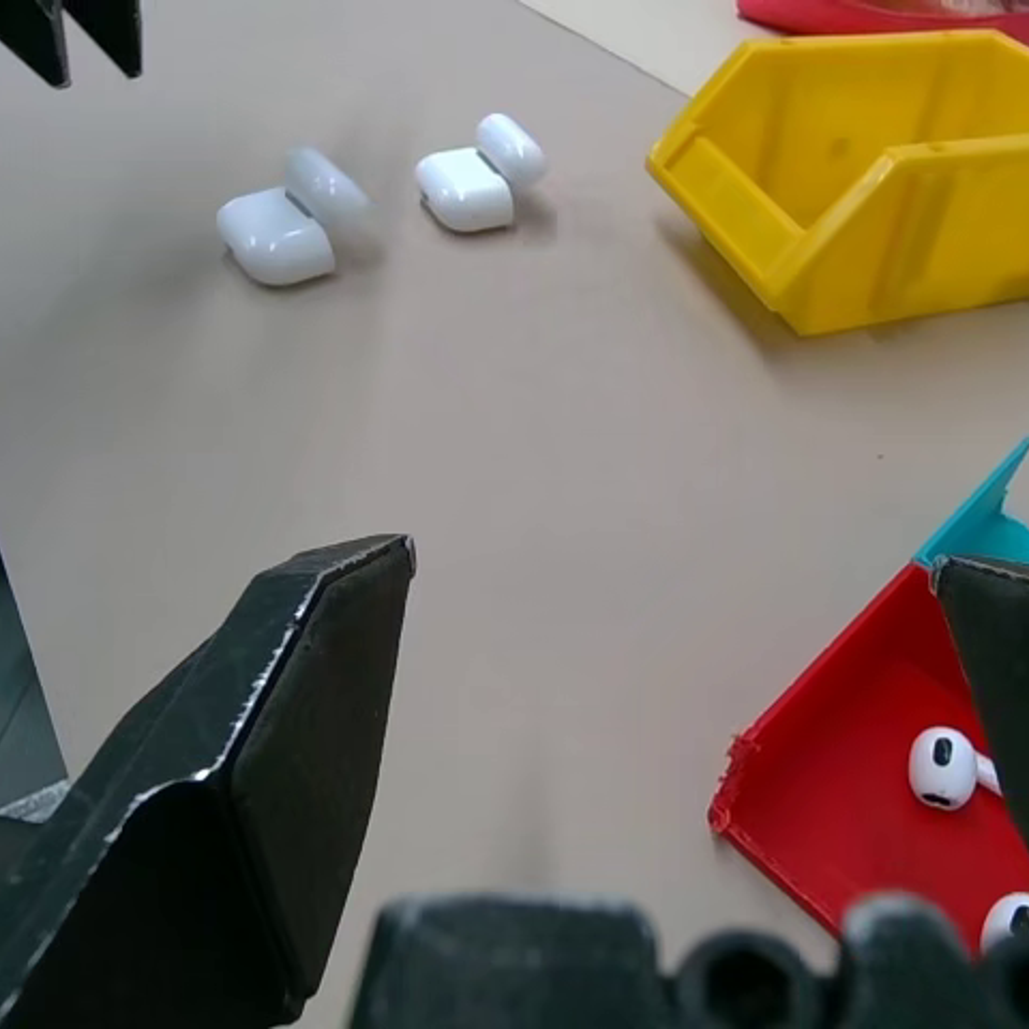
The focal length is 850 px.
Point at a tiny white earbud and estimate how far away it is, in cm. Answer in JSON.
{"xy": [944, 762], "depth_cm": 19.3}
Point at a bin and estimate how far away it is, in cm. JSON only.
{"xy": [916, 172], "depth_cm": 28.6}
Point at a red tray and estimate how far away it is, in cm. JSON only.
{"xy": [815, 802], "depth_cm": 19.3}
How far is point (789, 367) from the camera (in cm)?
31.8
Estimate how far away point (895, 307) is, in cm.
33.3
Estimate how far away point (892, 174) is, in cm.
28.2
